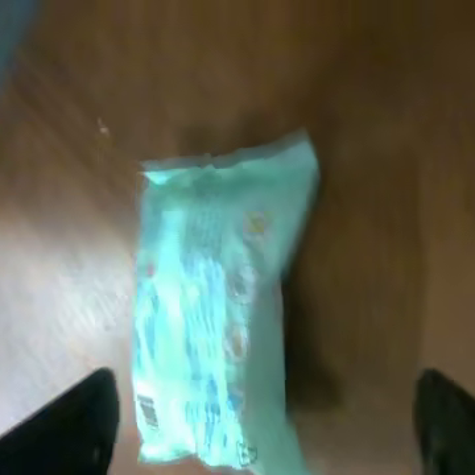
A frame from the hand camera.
Along the direction of approach, how far does the green wipes packet lie ahead of the tips?

39 mm.

Can you confirm the green wipes packet lies to the right of the end effector? Return a boolean.

False

